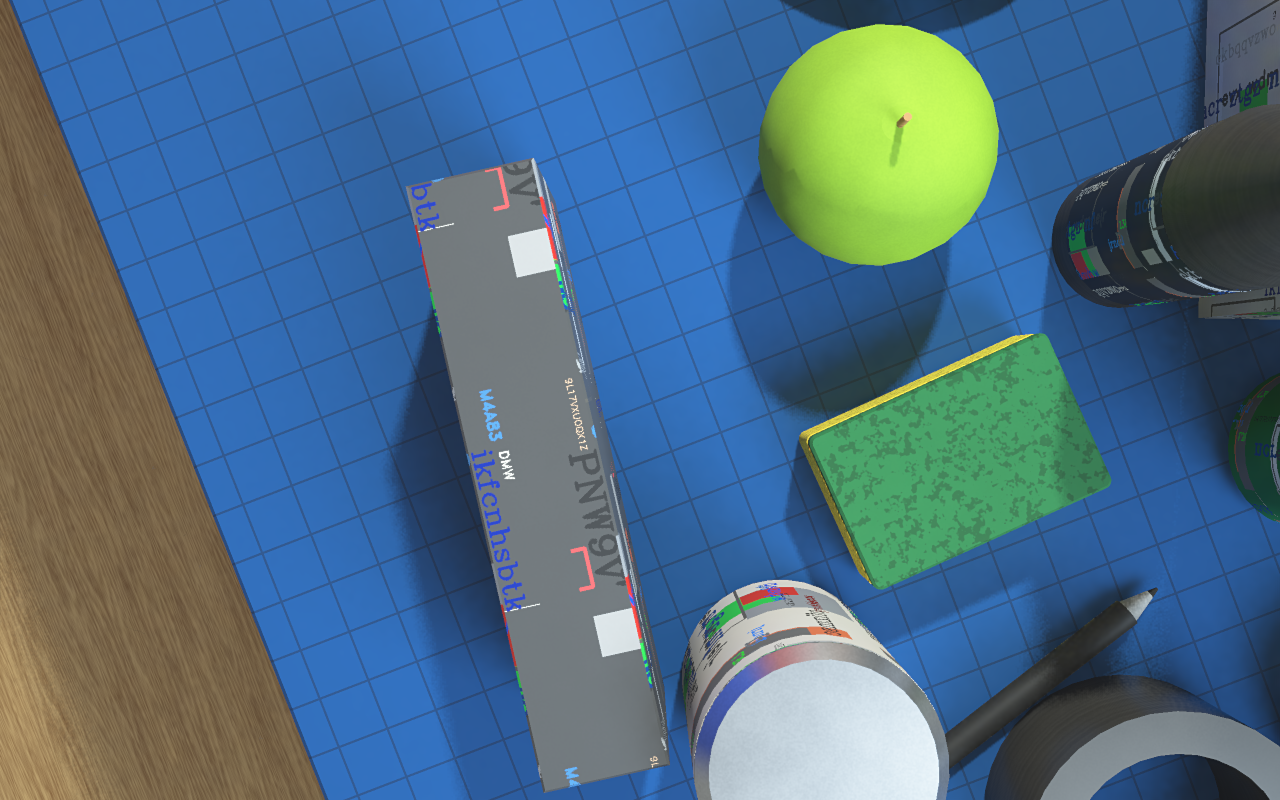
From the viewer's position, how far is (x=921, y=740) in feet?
1.082

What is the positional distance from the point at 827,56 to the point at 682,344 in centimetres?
11.9

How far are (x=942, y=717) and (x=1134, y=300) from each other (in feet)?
0.559

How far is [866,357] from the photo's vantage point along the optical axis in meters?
0.437

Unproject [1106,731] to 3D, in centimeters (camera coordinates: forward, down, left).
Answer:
(39.2, 11.3, -15.9)

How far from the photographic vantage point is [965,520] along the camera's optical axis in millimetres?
408

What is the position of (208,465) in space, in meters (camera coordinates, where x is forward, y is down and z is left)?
(0.439, 0.025, 0.164)

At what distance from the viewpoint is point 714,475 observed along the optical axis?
43.9 centimetres

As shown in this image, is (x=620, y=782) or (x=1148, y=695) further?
(x=620, y=782)

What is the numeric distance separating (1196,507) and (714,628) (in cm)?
19.3

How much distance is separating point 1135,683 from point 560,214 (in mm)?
276

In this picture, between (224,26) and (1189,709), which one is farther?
(224,26)

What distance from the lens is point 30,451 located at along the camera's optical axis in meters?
1.216

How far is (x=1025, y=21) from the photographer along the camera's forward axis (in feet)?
1.426

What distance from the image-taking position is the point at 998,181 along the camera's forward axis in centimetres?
43.6

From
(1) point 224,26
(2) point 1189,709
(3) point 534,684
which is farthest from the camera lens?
(1) point 224,26

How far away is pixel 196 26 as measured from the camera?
1.428ft
